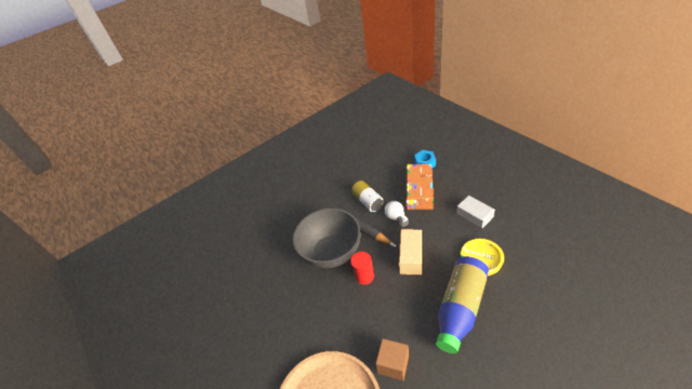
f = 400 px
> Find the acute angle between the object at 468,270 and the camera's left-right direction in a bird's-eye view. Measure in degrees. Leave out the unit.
64
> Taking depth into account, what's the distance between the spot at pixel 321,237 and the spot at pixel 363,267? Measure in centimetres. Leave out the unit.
13.4
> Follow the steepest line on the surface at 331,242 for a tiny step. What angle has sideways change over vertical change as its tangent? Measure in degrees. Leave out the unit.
88
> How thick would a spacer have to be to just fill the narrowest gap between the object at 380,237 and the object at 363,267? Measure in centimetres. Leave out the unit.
5.5
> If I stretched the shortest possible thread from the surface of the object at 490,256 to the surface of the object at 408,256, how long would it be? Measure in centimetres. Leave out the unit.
6.5
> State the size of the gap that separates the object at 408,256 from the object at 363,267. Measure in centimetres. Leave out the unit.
4.5
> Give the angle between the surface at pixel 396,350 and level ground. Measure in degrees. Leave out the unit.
0
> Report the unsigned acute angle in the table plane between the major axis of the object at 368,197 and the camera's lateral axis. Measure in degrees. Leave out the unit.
56
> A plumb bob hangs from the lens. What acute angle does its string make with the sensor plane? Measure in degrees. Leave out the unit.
46
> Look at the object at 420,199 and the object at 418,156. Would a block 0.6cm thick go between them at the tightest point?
yes
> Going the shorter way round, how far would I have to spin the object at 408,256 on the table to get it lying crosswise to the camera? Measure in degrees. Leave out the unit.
82
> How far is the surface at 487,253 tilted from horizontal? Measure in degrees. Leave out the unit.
1
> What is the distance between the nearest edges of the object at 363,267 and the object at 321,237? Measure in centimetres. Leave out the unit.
0.7
